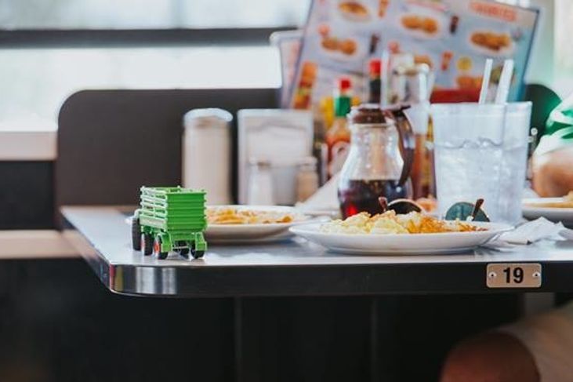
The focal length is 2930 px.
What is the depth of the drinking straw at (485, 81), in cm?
308.9
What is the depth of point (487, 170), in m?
2.940
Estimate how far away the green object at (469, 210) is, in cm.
290.9
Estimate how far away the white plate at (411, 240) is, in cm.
270.8
